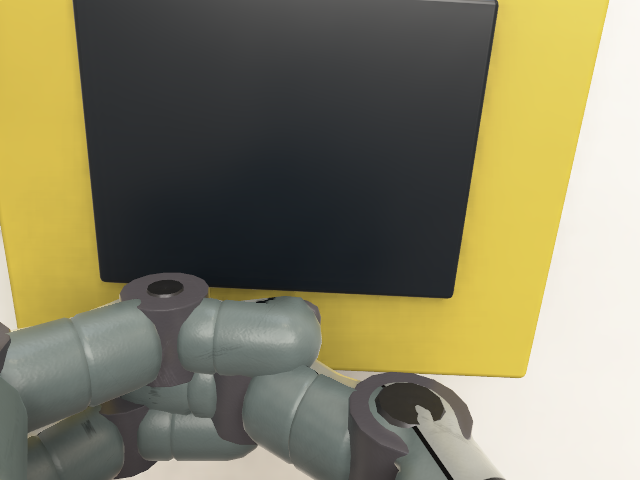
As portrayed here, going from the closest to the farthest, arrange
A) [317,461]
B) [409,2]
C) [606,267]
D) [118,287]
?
[317,461]
[409,2]
[118,287]
[606,267]

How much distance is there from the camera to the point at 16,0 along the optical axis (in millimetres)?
104

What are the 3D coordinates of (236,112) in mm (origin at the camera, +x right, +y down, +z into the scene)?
(-19, -29, 108)

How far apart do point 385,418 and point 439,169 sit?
0.199 feet

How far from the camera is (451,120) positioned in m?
0.109

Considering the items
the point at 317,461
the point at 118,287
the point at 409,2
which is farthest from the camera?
the point at 118,287

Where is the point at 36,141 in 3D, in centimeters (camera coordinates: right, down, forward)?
(-6.6, -2.3, 11.3)

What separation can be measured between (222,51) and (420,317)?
0.081m

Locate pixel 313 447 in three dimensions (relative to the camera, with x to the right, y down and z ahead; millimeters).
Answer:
(-1, 34, 79)

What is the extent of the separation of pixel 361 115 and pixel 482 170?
32mm

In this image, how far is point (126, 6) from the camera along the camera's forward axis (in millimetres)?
101

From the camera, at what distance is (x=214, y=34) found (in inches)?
4.06

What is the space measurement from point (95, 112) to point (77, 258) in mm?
38

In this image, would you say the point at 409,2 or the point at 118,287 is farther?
the point at 118,287

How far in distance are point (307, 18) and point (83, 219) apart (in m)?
0.072

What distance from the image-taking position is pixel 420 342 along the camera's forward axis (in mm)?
131

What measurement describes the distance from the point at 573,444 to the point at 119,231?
0.738 feet

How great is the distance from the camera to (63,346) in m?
0.074

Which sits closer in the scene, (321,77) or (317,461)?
(317,461)

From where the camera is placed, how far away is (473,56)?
0.344 ft

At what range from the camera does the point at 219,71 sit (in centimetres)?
10.6

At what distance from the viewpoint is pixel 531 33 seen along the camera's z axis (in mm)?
106

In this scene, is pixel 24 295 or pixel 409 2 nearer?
pixel 409 2
